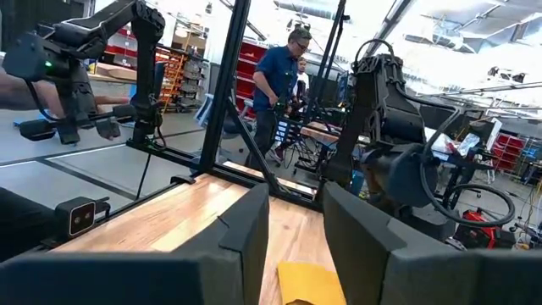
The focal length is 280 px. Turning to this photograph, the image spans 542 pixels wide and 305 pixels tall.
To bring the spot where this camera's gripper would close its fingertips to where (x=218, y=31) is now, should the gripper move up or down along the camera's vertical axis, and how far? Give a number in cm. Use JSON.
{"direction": "up", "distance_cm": 216.5}

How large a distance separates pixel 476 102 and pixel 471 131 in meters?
1.179

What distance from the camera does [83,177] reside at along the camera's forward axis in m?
2.311

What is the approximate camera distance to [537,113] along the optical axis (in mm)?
3970

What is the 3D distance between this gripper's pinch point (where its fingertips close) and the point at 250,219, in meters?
0.040

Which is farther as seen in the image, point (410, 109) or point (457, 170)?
point (457, 170)

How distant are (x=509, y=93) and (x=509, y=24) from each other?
0.998 m

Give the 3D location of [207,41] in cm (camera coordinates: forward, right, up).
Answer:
(485.5, -110.0, 198.5)

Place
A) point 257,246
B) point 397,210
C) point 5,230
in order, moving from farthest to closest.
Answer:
point 5,230
point 397,210
point 257,246

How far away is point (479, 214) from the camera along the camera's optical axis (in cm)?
265.8

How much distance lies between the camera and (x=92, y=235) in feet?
1.374

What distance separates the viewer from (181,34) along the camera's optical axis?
4.725m

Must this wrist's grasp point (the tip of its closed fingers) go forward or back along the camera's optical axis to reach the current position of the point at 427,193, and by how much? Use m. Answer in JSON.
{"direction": "forward", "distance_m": 0.246}

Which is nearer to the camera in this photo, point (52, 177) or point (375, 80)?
point (375, 80)

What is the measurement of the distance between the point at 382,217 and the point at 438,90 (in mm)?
5268

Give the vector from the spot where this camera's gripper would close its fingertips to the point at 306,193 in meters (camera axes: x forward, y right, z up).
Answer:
(0.704, 0.099, -0.105)

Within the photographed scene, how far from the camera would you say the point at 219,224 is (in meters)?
0.070

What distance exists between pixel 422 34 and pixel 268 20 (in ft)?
8.287

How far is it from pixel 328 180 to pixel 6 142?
124.60 inches

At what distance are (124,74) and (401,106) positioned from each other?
3.561 metres

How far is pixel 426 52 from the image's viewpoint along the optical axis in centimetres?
440.3

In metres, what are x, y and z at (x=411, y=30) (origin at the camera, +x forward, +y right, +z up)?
(4.367, 2.291, 1.960)

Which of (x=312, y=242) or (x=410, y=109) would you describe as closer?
(x=410, y=109)

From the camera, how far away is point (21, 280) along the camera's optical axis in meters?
0.033

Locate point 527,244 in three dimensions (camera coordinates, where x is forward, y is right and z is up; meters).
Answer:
(2.913, 2.781, -0.995)

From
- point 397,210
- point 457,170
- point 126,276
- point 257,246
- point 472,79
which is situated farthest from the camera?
point 472,79

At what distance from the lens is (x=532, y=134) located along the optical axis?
156.99 inches
